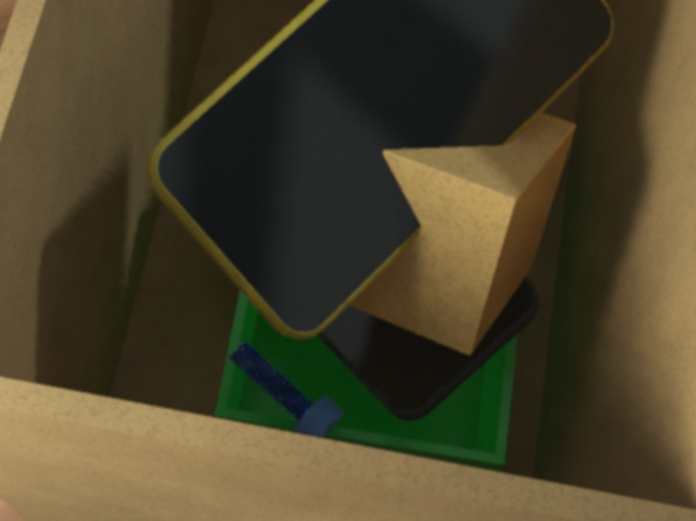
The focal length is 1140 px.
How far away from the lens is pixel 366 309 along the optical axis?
386mm

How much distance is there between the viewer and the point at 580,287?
463mm

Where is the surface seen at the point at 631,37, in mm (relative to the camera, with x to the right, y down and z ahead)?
(111, -88, 459)

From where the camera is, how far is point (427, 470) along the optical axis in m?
0.264

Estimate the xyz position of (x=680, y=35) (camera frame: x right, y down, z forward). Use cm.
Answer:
(10.7, -7.2, 37.7)

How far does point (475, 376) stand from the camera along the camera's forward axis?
1.641 feet

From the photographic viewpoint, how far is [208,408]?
1.607 ft

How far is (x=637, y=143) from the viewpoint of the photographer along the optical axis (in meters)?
0.410

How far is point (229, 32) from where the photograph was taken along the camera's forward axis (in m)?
0.569

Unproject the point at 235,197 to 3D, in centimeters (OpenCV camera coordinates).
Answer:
(-3.4, -1.9, 33.8)

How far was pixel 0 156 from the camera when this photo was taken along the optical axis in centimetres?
29.5

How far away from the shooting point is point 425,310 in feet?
1.232
